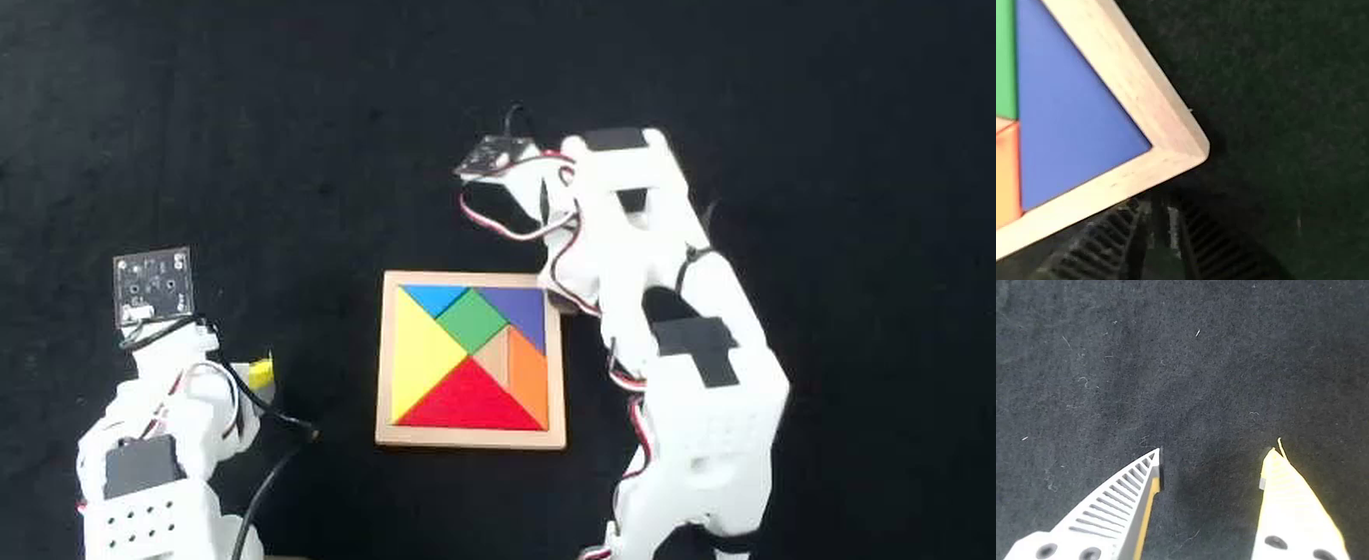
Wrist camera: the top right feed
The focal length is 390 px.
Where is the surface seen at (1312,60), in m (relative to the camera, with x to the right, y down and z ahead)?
(0.033, -0.020, 0.098)

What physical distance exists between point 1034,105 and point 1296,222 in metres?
0.09

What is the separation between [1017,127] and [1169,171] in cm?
4.4

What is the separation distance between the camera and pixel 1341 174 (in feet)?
0.38

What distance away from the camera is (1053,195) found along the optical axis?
119 mm

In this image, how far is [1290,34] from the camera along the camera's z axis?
3.76 inches

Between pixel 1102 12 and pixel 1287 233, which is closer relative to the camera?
pixel 1102 12

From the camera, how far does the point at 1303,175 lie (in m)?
0.12

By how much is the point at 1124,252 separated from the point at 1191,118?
0.04m

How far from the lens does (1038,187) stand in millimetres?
119

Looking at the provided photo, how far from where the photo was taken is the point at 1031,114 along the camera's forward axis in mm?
107

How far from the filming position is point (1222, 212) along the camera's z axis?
125 millimetres

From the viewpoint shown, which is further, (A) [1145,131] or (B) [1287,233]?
(B) [1287,233]

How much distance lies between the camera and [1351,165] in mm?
113

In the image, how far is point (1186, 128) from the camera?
101 millimetres

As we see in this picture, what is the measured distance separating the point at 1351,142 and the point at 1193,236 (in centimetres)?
5.1

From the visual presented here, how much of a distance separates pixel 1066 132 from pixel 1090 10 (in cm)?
3.5

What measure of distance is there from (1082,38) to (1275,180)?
0.222 ft

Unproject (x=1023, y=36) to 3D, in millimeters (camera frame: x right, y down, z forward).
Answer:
(-39, -25, 96)

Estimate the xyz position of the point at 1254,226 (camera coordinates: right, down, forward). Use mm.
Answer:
(23, 28, 127)
